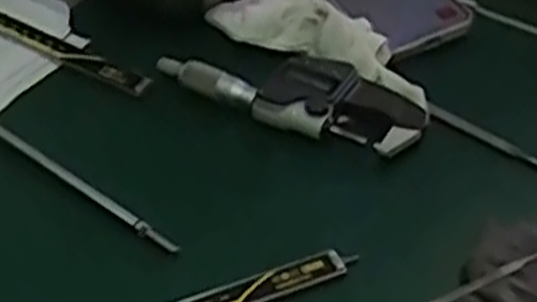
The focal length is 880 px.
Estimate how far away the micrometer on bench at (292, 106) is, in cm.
51.5
